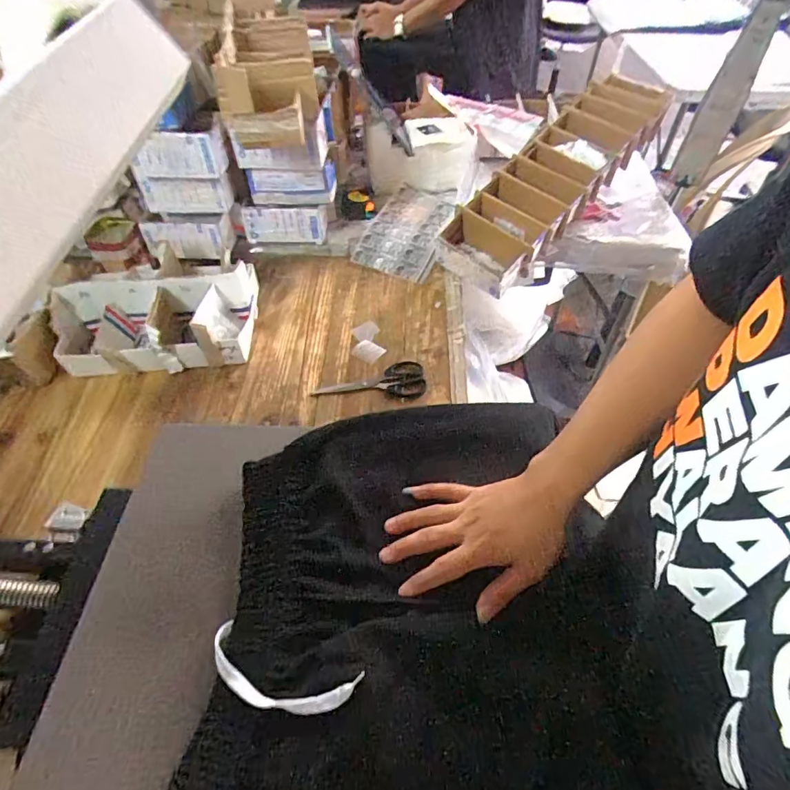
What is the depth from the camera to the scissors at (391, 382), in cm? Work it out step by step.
Edge pixels: (312, 392), (424, 392)
True size across the line of sight ≈ 18.0 cm
Size in the image = 424 - 312 = 112 px
Focal length ≈ 470 px
Depth = focal length · true size / size in the image = 470 · 18.0 / 112 = 75.5 cm
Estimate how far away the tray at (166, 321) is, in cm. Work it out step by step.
Edge pixels: (52, 331), (257, 309)
True size across the line of sight ≈ 34.3 cm
Size in the image = √((257 - 52)² + (331 - 309)²) = 206 px
Depth = focal length · true size / size in the image = 470 · 34.3 / 206 = 78.3 cm
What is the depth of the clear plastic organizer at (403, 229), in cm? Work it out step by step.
Edge pixels: (419, 191), (385, 274)
True size across the line of sight ≈ 18.9 cm
Size in the image = √((419 - 385)² + (274 - 191)²) = 90 px
Depth = focal length · true size / size in the image = 470 · 18.9 / 90 = 98.7 cm
